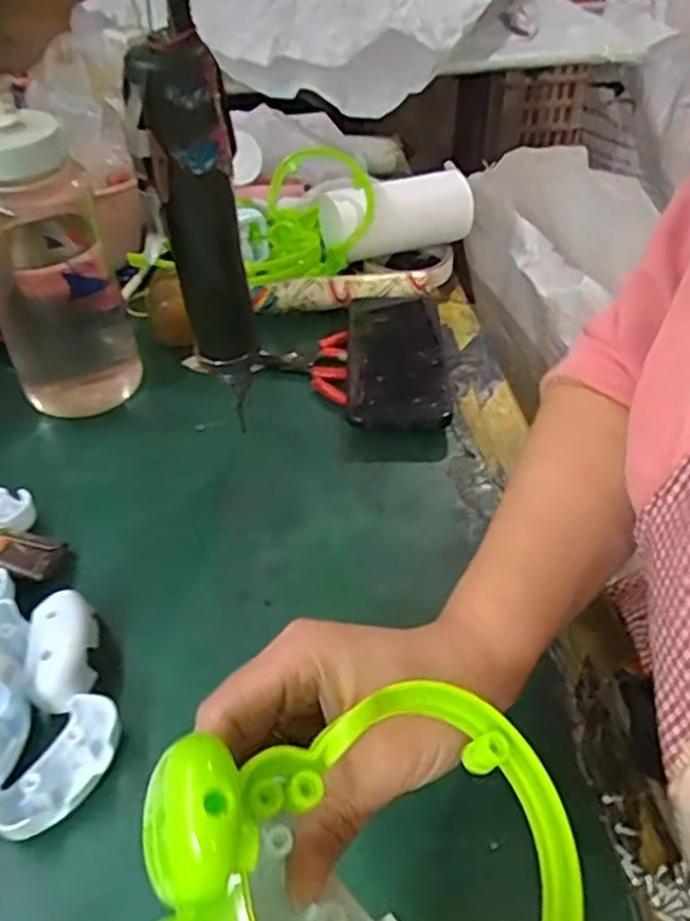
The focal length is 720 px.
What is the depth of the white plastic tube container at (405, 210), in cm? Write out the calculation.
Edge pixels: (321, 228), (474, 202)
True span: about 14.9 cm
Span in the image = sqrt((474 - 321)^2 + (228 - 202)^2) = 155 px
Depth = focal length * true span / span in the image = 720 * 14.9 / 155 = 69.2 cm
